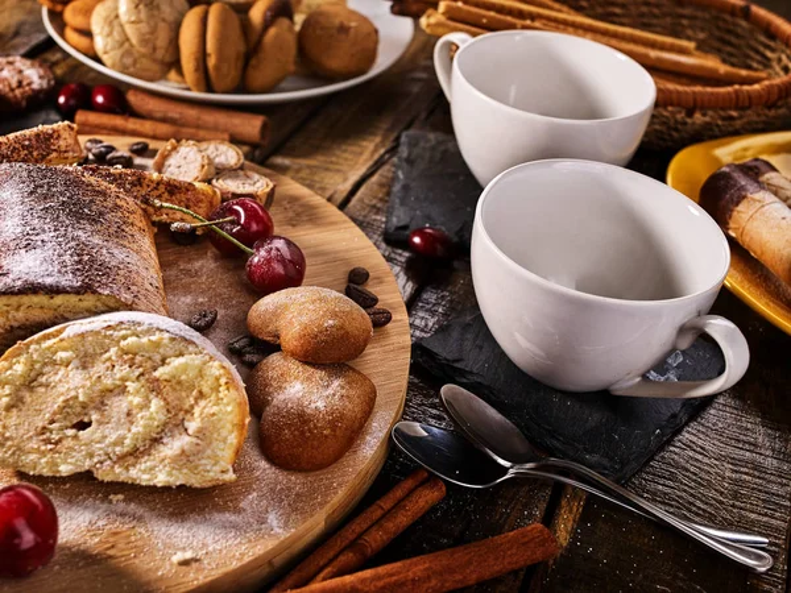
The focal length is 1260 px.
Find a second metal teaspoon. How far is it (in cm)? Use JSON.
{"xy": [530, 459], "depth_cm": 45.5}
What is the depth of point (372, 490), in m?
0.457
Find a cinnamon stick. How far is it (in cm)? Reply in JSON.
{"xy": [143, 127], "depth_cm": 61.5}
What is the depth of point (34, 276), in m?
0.450
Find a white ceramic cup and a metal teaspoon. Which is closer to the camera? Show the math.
White ceramic cup: pixel (599, 278), depth ≈ 52.4 cm
Metal teaspoon: pixel (489, 475), depth ≈ 45.3 cm
Comparison: 45.3 < 52.4
Closer: metal teaspoon
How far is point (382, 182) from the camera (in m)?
0.618
